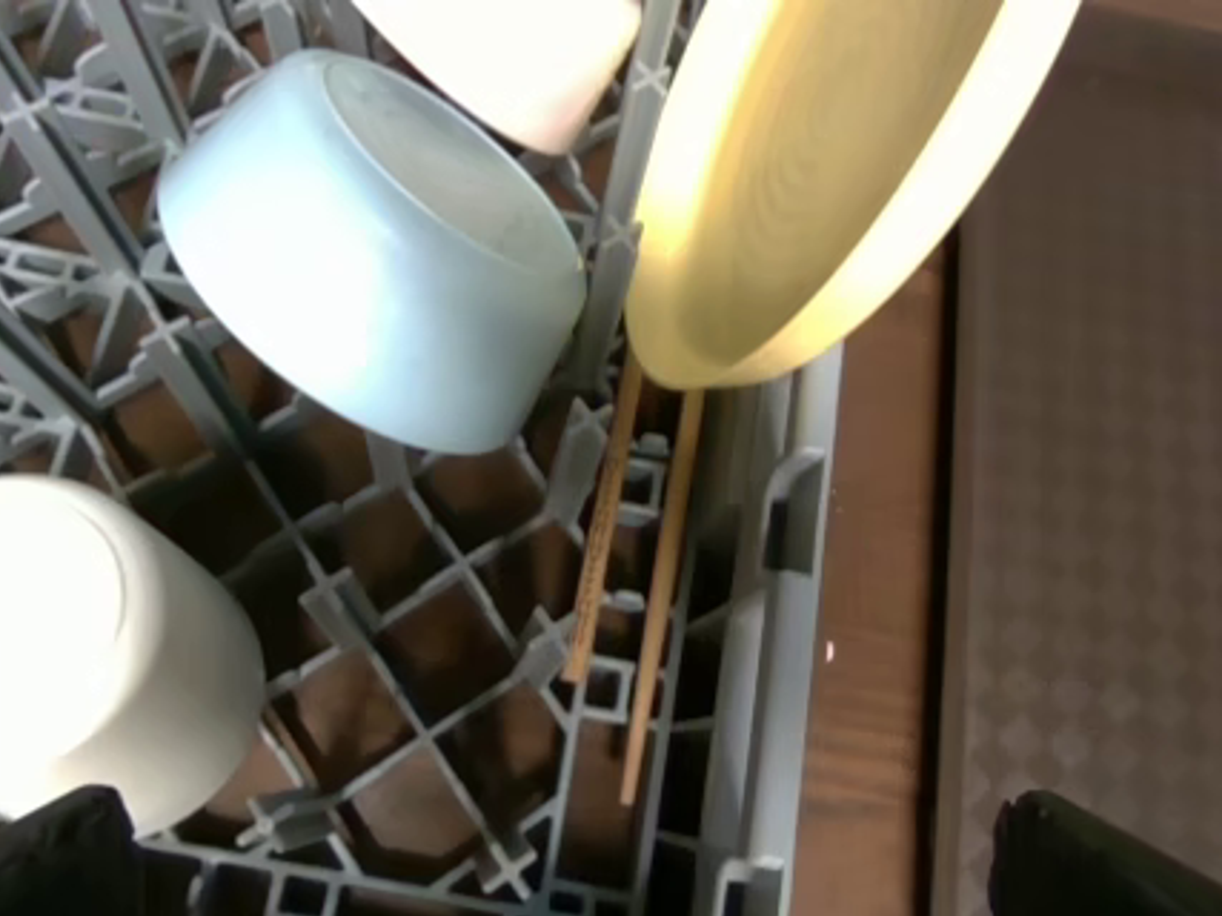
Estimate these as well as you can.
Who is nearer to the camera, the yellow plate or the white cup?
white cup
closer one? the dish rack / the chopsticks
dish rack
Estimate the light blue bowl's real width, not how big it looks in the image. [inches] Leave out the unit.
4.0
